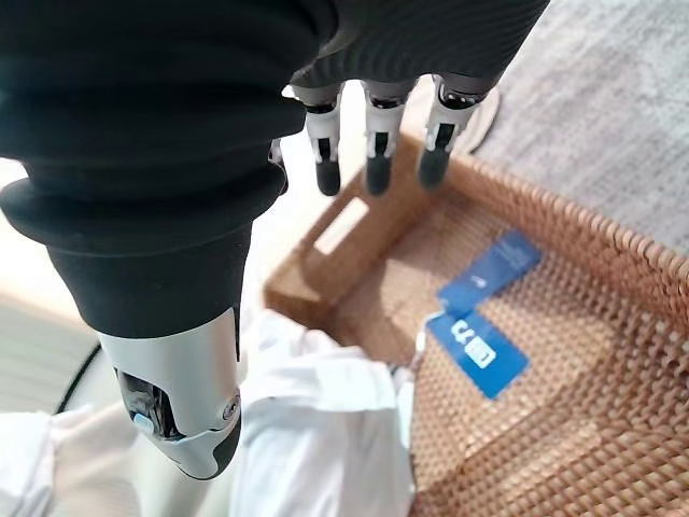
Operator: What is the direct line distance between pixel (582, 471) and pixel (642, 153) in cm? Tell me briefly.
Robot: Pixel (582, 471) and pixel (642, 153) are 42.2 cm apart.
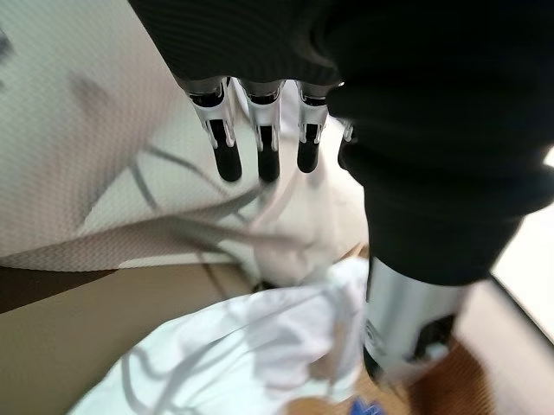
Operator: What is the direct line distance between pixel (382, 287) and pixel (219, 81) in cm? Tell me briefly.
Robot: Pixel (382, 287) and pixel (219, 81) are 9.2 cm apart.
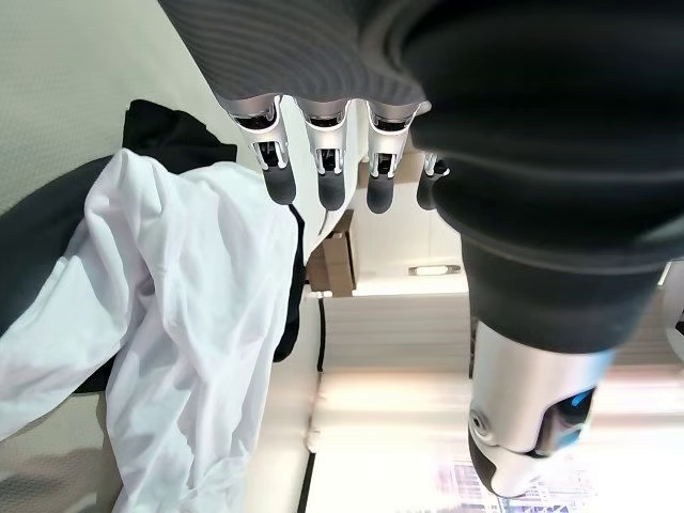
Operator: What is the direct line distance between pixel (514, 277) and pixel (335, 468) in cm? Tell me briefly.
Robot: Pixel (514, 277) and pixel (335, 468) are 246.2 cm apart.
